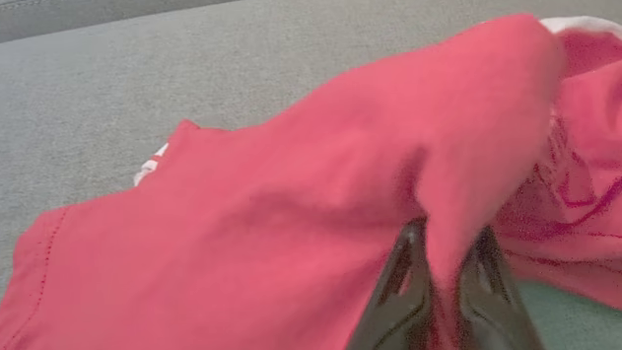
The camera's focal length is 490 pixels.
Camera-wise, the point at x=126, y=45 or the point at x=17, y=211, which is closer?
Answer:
The point at x=17, y=211.
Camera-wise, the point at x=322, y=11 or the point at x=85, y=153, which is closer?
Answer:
The point at x=85, y=153.
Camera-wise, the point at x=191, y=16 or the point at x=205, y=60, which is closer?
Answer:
The point at x=205, y=60.
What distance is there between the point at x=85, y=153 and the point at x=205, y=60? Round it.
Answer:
Roughly 9 cm.
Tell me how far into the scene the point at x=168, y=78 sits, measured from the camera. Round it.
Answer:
Roughly 32 cm.
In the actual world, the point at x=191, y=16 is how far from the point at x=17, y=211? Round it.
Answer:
Roughly 18 cm.
